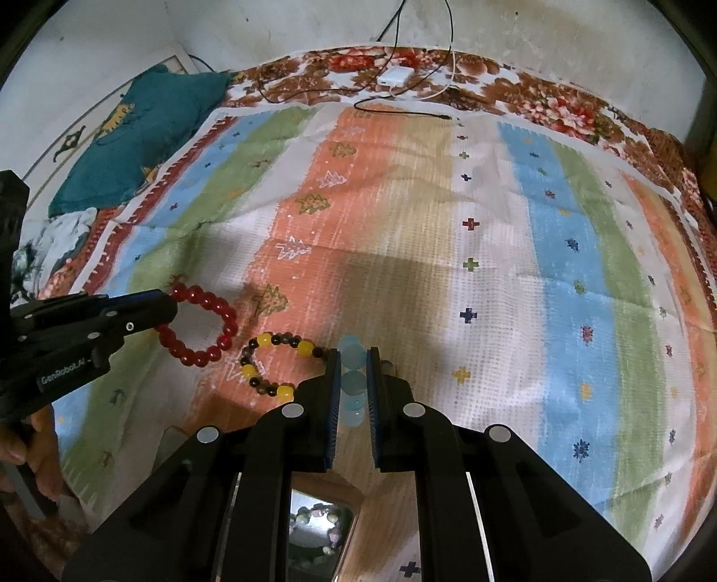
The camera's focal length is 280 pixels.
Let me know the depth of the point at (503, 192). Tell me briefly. Approximately 12.5 inches.
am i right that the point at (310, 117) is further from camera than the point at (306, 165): yes
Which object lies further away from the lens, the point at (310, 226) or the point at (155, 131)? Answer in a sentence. The point at (155, 131), it's more distant.
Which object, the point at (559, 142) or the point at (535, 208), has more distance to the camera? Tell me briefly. Farther: the point at (559, 142)
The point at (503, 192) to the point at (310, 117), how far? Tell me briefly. Looks like 15.9 inches.
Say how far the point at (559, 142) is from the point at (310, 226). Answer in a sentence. The distance is about 21.7 inches.
